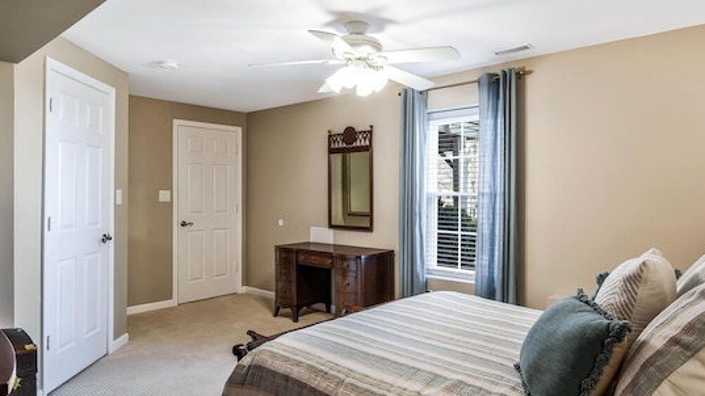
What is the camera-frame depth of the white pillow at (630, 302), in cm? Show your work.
Edges: (606, 313), (669, 261)
Physical size parallel to the image plane ≈ 26.3 cm
Size in the image = sqrt((669 - 606)^2 + (313 - 261)^2) = 82 px
Focal length ≈ 450 px
Depth = focal length * physical size / size in the image = 450 * 26.3 / 82 = 144.3 cm
